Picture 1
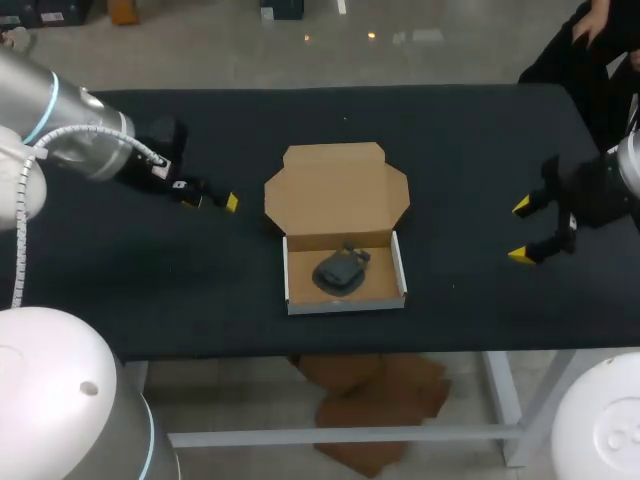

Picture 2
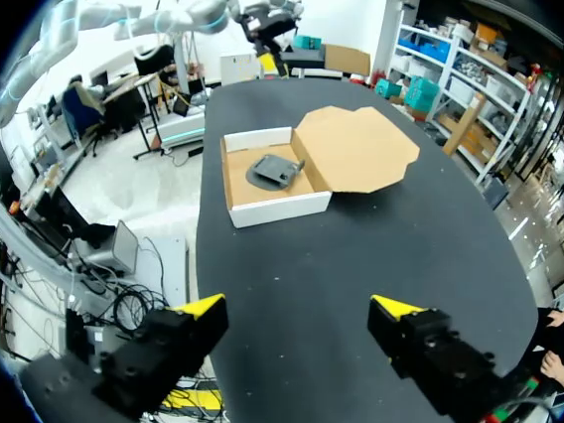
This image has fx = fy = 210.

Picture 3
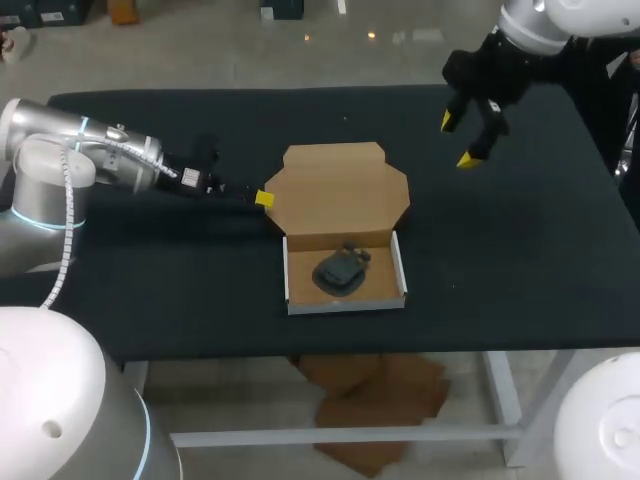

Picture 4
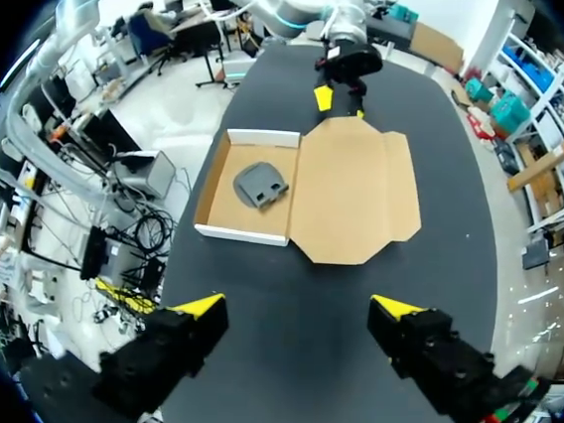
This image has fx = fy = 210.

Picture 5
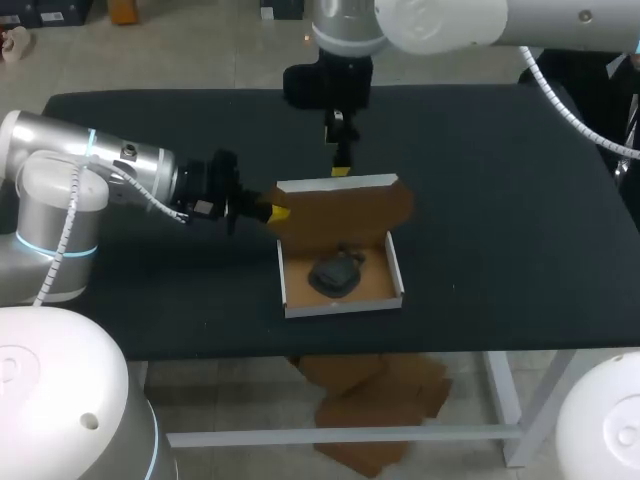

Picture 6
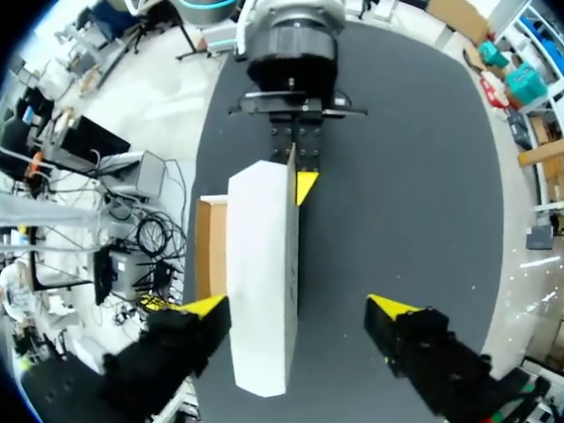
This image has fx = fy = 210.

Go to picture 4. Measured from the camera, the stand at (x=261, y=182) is 0.35 m away.
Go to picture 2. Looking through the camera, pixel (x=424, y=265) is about 0.27 m away.
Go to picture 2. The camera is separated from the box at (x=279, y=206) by 0.29 m.
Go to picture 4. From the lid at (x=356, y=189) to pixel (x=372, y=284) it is 0.15 m.
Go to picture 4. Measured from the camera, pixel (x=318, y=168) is 0.32 m away.
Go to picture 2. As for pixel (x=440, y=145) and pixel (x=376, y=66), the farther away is pixel (x=376, y=66).
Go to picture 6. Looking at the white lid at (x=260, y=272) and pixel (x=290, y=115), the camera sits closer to the white lid at (x=260, y=272).
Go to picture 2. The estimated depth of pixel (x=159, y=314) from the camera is 0.07 m.
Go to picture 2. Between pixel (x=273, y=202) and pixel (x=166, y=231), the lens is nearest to pixel (x=273, y=202).
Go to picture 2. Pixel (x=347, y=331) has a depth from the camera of 0.21 m.
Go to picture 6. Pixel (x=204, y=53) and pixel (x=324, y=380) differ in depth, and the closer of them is pixel (x=324, y=380).
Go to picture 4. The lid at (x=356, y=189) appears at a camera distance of 0.29 m.
